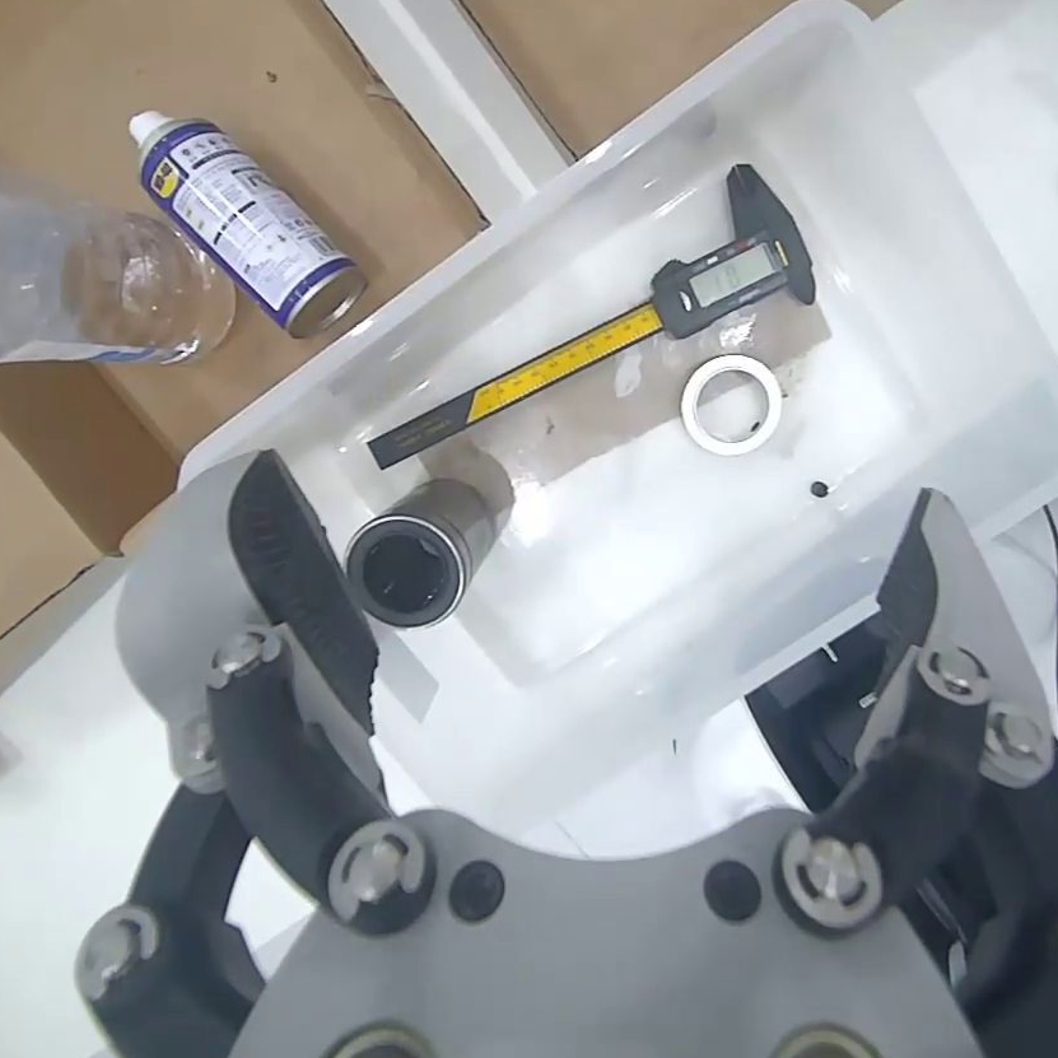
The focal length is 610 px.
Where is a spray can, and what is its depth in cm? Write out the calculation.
Pixel: (200, 178)
Endpoints: (203, 250), (272, 182)
Size in the image = √((272 − 203)² + (250 − 182)²) = 97 px
Actual size ≈ 4.2 cm
Distance = focal length × actual size ÷ size in the image = 610 × 4.2 ÷ 97 = 26.4 cm
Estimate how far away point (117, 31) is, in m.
0.276
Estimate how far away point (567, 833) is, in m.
0.352
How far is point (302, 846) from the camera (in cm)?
6.6
